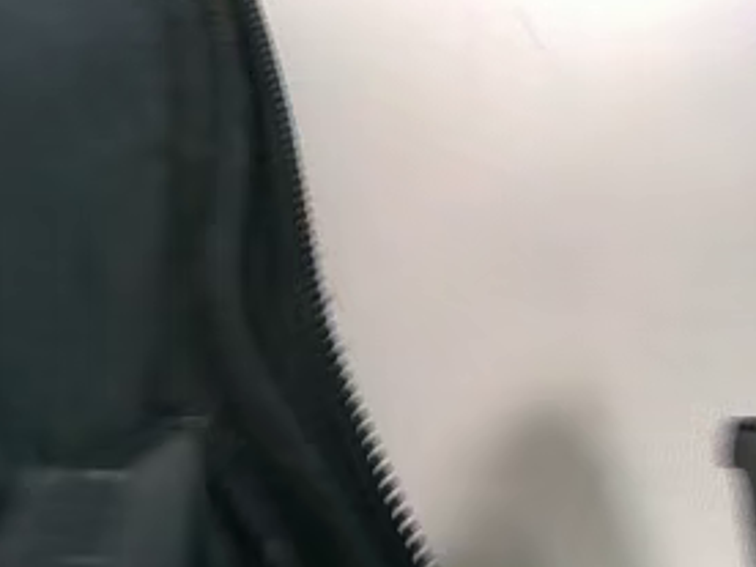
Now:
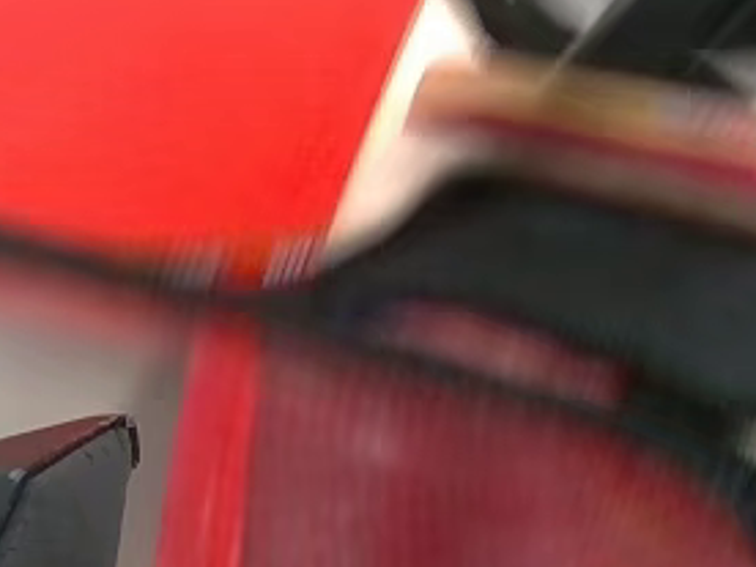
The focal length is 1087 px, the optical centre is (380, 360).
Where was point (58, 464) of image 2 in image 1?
on the gripper
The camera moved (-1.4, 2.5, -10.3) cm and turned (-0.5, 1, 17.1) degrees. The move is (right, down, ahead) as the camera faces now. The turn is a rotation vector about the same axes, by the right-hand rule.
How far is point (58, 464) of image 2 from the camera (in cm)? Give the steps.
Match in image 1: it moves with the camera, so can't triangulate
Depth by eye ≈ 8.2 cm
